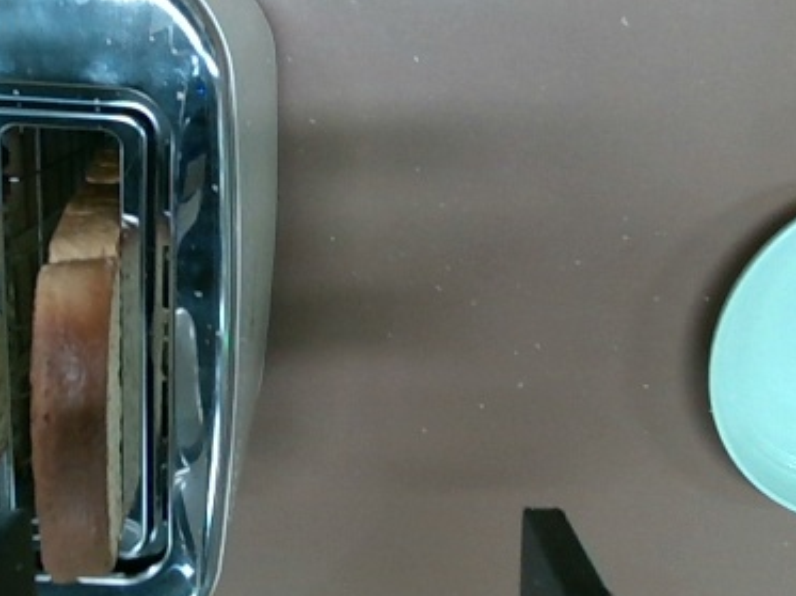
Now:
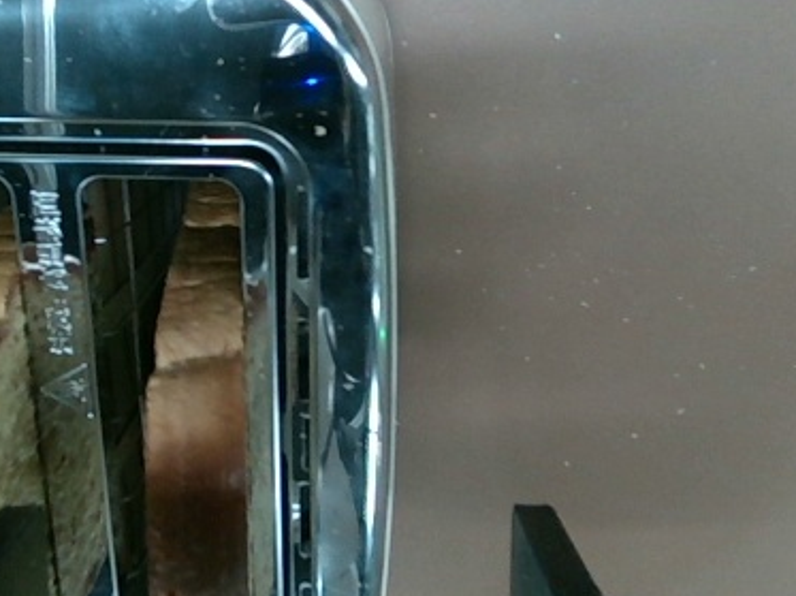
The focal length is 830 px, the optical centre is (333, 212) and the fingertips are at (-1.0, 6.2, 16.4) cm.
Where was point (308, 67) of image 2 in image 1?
[173, 50]
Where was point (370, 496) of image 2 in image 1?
[216, 388]
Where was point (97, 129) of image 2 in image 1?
[15, 88]
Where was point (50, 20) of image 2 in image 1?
out of view
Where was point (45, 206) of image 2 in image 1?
out of view
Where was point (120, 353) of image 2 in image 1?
[26, 275]
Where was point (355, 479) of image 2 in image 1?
[202, 371]
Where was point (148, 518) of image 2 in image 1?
[33, 373]
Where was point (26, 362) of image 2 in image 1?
out of view
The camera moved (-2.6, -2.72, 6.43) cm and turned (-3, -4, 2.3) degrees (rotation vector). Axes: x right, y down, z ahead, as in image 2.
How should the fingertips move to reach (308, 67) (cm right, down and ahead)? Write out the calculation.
Match in image 1: (173, 50)
Lens distortion: small
Corrected for the turn = (173, 50) rotated by (3, 4, -2.3) degrees = (224, 12)
Parallax in x = 224 − 308 = -84 px
Pixels from centre = 224 − 333 = -109 px
Depth = (focal length × move right − pixels from centre × move ahead) ÷ parallax = (830 × (-2.6) − (-109) × 6.43) ÷ (-84) = (-2158 − (-700.87)) ÷ (-84) = -1457.13 ÷ (-84) = 17.3 cm
Right of the camera = (x − centre x) × depth ÷ focal length = (308 − 333) × 17.3 ÷ 830 = -0.5 cm
Down from the camera = (y − centre y) × depth ÷ focal length = (67 − 212) × 17.3 ÷ 830 = -3.0 cm
Offset = (right, down, depth) − fingertips = (-0.5, -3.0, 17.3) − (-1.0, 6.2, 16.4) = (0.5, -9.2, 0.9) cm
Between the fingers? no
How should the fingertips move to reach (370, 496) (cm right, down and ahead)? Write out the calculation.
Match in image 1: (216, 388)
Lens distortion: small
Corrected for the turn = (216, 388) rotated by (3, 4, -2.3) degrees = (282, 345)
Parallax in y = 345 − 496 = -151 px
Pixels from centre = 345 − 212 = 133 px
Depth = (focal length × move down − pixels from centre × move ahead) ÷ parallax = (830 × (-2.72) − 133 × 6.43) ÷ (-151) = (-2257.6 − 855.19) ÷ (-151) = -3112.79 ÷ (-151) = 20.6 cm
Right of the camera = (x − centre x) × depth ÷ focal length = (370 − 333) × 20.6 ÷ 830 = 0.9 cm
Down from the camera = (y − centre y) × depth ÷ focal length = (496 − 212) × 20.6 ÷ 830 = 7.0 cm
Offset = (right, down, depth) − fingertips = (0.9, 7.0, 20.6) − (-1.0, 6.2, 16.4) = (1.9, 0.8, 4.2) cm
Between the fingers? no
